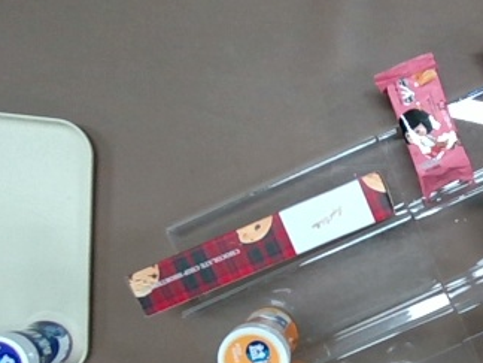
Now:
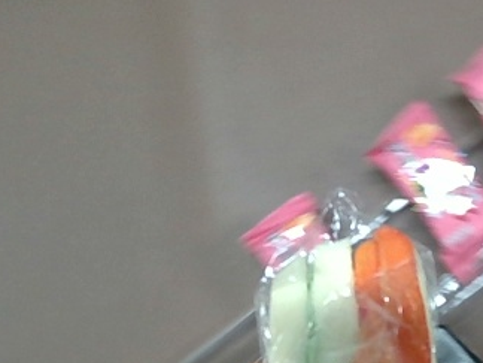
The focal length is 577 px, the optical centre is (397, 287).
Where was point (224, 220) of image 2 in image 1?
[348, 64]
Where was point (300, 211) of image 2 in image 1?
[424, 67]
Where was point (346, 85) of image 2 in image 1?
out of view
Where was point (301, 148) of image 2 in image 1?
[425, 20]
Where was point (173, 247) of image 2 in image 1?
[301, 77]
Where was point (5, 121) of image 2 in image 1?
out of view
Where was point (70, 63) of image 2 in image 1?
out of view
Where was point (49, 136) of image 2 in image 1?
out of view
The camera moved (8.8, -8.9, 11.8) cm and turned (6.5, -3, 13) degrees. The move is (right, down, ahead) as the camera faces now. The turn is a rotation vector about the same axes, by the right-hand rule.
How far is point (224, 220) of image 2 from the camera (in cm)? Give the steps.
Same point in image 1: (348, 64)
Lens distortion: small
With the camera's turn undone = (348, 64) rotated by (-6.5, 3, -13) degrees = (340, 149)
Shift in x = 340 - 224 = 116 px
Pixels from centre = 340 - 397 = -57 px
Depth = (focal length * move right - pixels from centre * move ahead) / shift = (577 * 8.8 - (-57) * 11.8) / 116 = (5077.6 - (-672.6)) / 116 = 5750.2 / 116 = 49.6 cm
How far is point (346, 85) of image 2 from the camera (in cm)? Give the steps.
Same point in image 1: out of view, so can't triangulate
Depth ~ 49.1 cm
